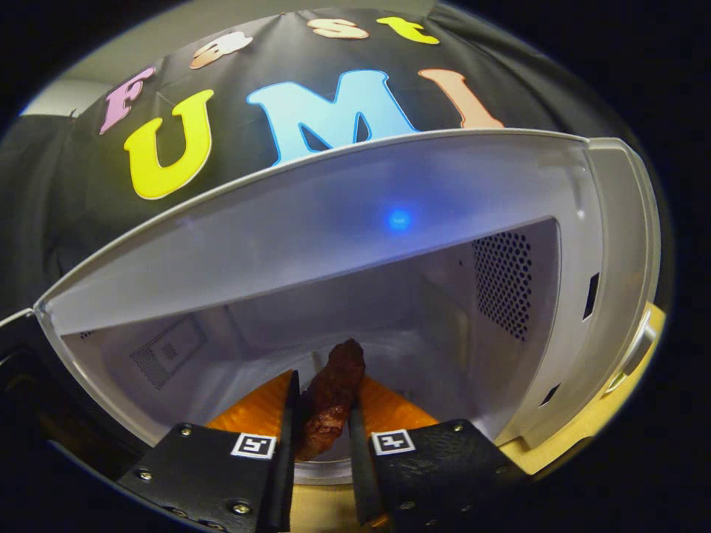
the spot at (270, 150) z distance from camera ... 17 in.
the spot at (369, 431) z-depth ... 3 in.
nearer item, the spot at (286, 434) vs the spot at (327, 146) ... The spot at (286, 434).
